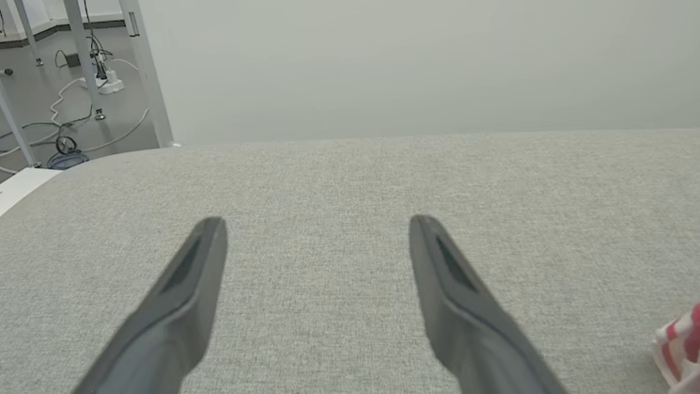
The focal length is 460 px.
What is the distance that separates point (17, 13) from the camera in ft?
7.672

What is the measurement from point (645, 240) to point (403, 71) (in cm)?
44.3

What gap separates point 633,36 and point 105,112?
165.6cm

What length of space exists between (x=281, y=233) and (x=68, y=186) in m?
0.256

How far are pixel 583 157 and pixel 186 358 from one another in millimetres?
410

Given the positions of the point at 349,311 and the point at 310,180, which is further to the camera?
the point at 310,180

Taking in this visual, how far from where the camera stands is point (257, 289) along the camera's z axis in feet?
0.923

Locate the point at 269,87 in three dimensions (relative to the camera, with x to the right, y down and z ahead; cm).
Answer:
(-12.4, -17.0, 70.1)

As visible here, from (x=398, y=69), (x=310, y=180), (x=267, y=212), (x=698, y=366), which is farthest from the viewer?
(x=398, y=69)

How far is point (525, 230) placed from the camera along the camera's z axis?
0.319 metres

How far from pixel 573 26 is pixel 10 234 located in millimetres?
699

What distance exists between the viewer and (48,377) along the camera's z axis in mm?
234

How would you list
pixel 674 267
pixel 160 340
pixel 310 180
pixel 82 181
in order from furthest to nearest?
pixel 82 181
pixel 310 180
pixel 674 267
pixel 160 340

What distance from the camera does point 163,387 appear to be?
6.7cm

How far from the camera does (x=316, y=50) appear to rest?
0.664 metres

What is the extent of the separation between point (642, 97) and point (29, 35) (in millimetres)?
2795

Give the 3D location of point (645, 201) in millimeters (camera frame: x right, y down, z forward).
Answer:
(209, 3, 344)

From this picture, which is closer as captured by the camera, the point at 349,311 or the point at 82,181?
the point at 349,311

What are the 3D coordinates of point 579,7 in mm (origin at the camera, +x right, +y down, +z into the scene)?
(297, -246, 624)

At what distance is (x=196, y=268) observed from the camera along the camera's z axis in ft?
0.277

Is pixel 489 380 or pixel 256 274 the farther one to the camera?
pixel 256 274

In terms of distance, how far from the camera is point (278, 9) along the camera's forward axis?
63.4 centimetres

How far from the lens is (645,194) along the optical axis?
0.353 meters
